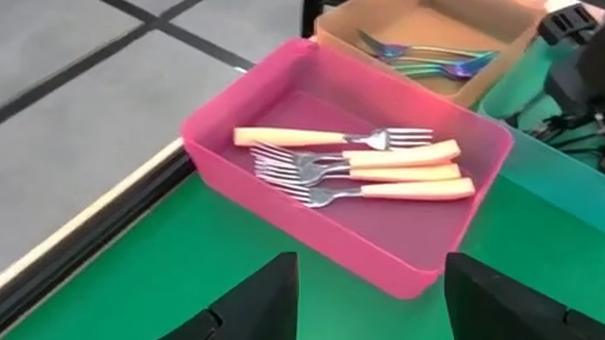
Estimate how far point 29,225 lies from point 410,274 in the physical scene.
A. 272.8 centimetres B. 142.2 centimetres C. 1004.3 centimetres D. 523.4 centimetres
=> B.
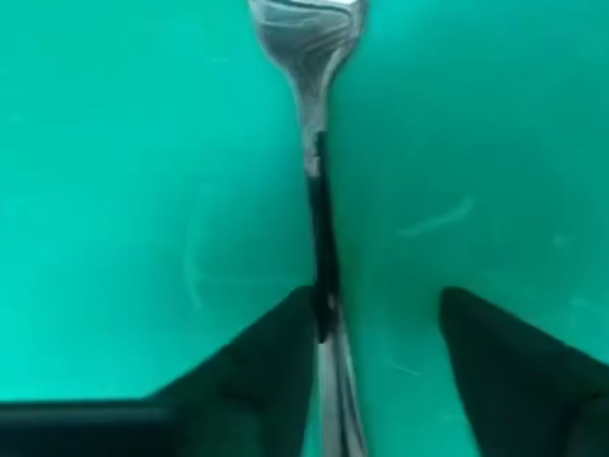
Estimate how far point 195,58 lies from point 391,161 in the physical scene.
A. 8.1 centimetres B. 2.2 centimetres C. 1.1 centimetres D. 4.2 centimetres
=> D.
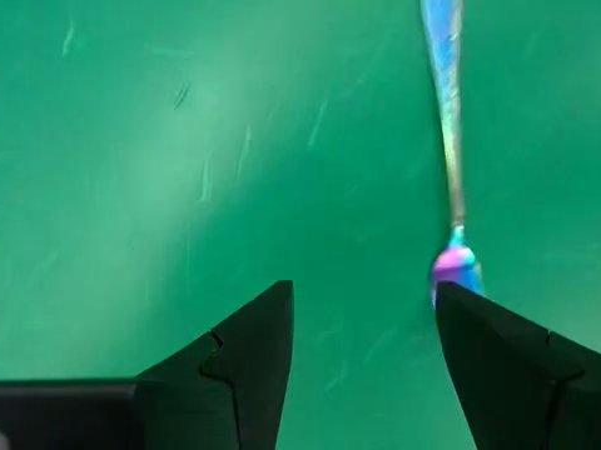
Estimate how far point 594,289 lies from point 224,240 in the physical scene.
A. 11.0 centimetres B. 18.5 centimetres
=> B.
